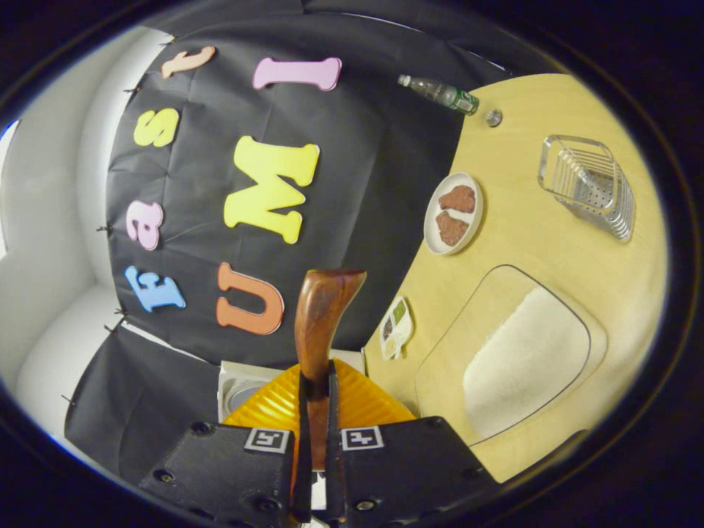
**Could you estimate how far the spot at pixel (400, 432) is from the camera in millimeters? A rough figure will do.**
Along the camera's viewing axis, the spot at pixel (400, 432) is 60 mm out.

**Tell me the distance from the viewpoint to the small condiment dish @ (395, 326). I need it in millimeters. A rough figure will do.**
The small condiment dish @ (395, 326) has a depth from the camera of 652 mm.

**What's the as-the-crow-flies distance from the spot at pixel (265, 100) to the spot at pixel (455, 207) in millimeters? A rough figure will do.**
distance from the spot at pixel (265, 100) to the spot at pixel (455, 207) is roughly 674 mm

**What's the depth to the spot at pixel (265, 100) in millimeters? A rough figure will do.**
The picture puts the spot at pixel (265, 100) at a depth of 548 mm.

